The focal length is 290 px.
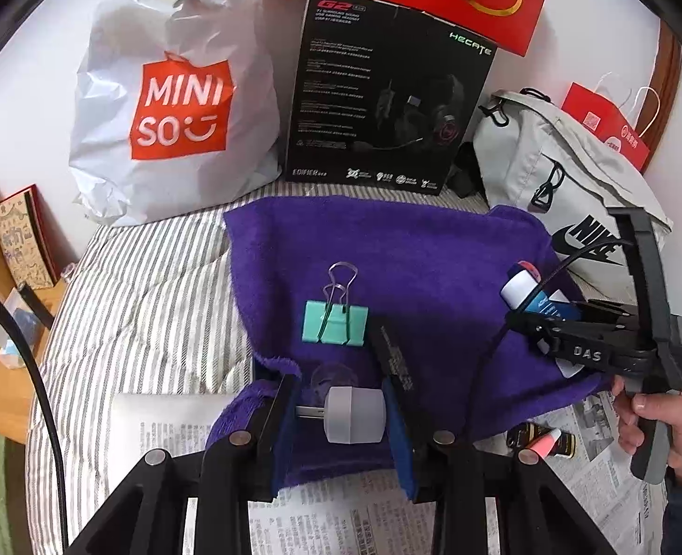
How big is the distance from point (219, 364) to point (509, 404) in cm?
21.3

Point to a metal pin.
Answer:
[310, 411]

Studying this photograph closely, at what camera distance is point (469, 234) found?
0.29 metres

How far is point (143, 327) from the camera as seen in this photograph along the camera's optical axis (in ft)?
0.59

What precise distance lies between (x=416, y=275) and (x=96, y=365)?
27.5 cm

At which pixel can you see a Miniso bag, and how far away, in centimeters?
[172,114], 16.9 centimeters

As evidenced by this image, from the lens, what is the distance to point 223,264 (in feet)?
0.76

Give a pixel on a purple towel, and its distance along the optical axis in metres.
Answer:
(416, 246), 0.277 metres

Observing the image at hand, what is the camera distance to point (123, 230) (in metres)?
0.24

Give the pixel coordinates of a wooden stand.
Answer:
[7,398]

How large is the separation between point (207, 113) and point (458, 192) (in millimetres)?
351

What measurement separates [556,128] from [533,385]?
0.30m

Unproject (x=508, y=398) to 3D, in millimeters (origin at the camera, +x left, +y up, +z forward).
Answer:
(-129, -89, 180)

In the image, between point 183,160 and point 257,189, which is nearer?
point 183,160

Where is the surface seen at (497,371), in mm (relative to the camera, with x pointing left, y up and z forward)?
(-125, -72, 196)

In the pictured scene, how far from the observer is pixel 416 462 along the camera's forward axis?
6.5 cm

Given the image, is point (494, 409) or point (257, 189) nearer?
point (494, 409)

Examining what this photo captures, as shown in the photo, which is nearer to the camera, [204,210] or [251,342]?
[251,342]

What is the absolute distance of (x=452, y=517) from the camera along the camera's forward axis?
0.141 ft

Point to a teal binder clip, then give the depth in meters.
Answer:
(336, 321), 0.188 meters

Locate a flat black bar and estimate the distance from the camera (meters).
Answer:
(394, 355), 0.180 meters

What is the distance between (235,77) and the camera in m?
0.16

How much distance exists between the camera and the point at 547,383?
193 mm
